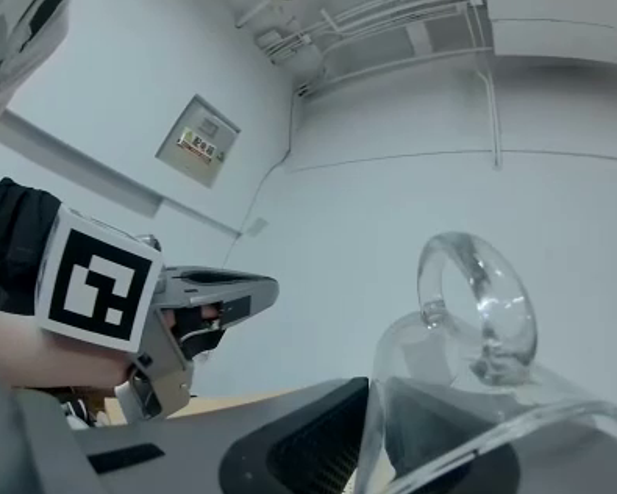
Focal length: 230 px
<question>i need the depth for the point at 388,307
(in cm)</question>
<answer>about 107.1 cm</answer>
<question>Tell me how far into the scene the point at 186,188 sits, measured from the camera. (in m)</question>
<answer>about 1.686 m</answer>
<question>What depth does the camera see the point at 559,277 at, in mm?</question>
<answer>about 604 mm</answer>
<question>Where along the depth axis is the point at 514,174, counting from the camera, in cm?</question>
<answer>about 87.5 cm</answer>
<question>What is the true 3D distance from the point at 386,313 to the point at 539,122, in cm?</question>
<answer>about 139.7 cm</answer>
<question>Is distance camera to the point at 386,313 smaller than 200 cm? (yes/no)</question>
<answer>yes</answer>
